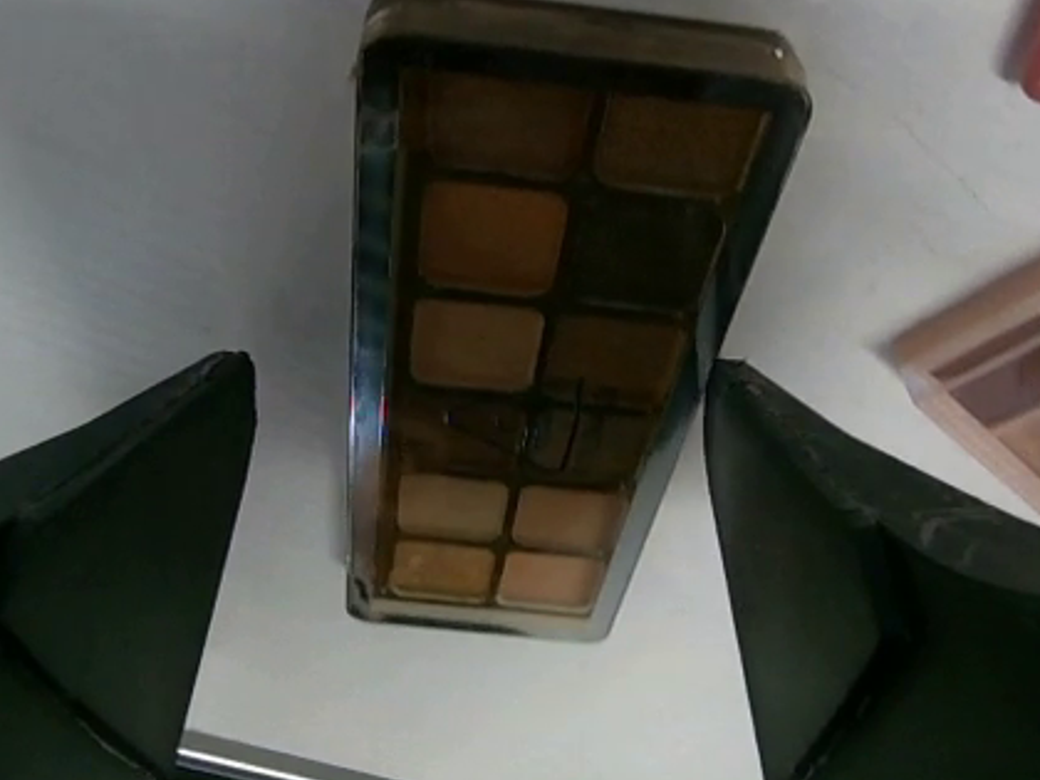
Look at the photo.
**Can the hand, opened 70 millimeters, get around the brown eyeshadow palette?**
Yes

